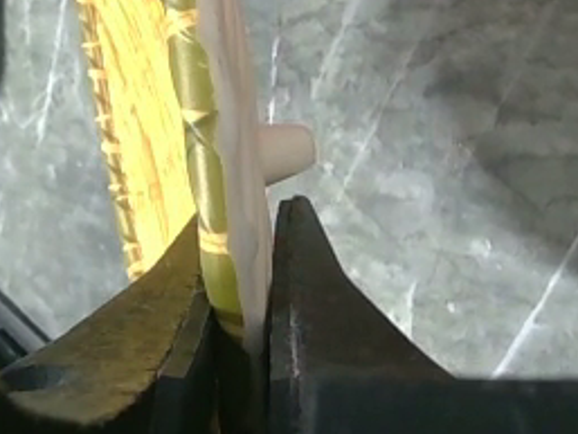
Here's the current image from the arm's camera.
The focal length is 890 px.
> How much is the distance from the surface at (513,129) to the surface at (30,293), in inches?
The distance is about 14.5 in.
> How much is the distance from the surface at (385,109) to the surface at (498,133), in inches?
The distance is about 1.7 in.
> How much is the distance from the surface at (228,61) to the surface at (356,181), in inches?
The distance is about 7.9 in.
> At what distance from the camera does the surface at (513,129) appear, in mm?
Roughly 246 mm from the viewpoint.
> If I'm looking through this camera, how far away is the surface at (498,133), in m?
Somewhere near 0.250 m.
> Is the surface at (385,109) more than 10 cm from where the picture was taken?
yep
